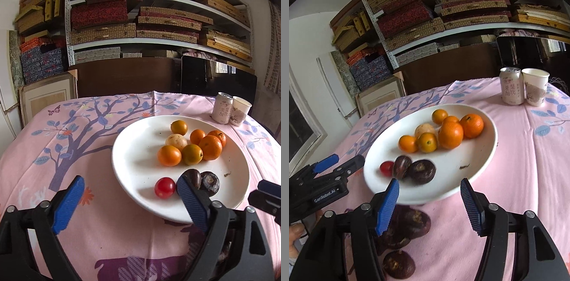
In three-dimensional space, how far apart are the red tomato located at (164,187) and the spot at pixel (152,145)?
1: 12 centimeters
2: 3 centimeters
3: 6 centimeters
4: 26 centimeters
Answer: 1: 12 centimeters
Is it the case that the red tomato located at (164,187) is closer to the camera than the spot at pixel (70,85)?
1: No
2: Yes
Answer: 2: Yes
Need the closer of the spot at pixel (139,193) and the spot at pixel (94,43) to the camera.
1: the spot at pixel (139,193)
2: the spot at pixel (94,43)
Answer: 1: the spot at pixel (139,193)
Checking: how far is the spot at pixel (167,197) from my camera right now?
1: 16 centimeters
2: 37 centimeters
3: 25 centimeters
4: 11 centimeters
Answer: 1: 16 centimeters
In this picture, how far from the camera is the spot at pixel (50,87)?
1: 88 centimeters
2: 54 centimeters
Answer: 1: 88 centimeters
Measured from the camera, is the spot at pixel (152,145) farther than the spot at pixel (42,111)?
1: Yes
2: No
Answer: 2: No
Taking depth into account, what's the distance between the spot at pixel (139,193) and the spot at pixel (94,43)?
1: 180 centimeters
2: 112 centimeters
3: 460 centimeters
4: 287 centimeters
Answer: 2: 112 centimeters
